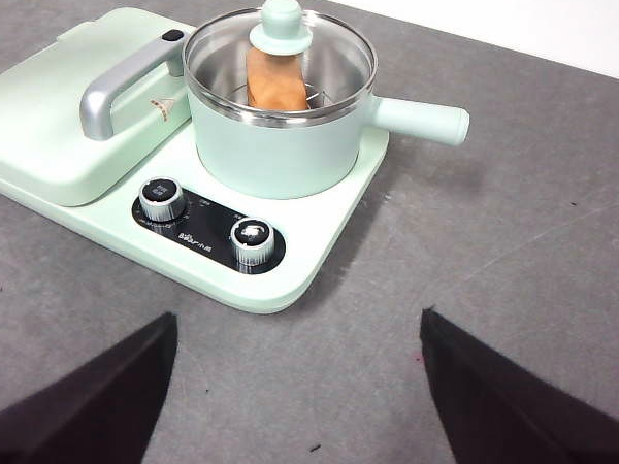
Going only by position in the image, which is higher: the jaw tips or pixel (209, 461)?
the jaw tips
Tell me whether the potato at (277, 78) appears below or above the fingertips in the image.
above
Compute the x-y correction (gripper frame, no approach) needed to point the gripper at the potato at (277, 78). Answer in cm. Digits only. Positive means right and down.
[-1.7, -3.9]
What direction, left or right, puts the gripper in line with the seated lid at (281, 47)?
left
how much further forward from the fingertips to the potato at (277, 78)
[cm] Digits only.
28.4
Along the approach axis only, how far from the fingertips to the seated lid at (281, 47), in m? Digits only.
0.274
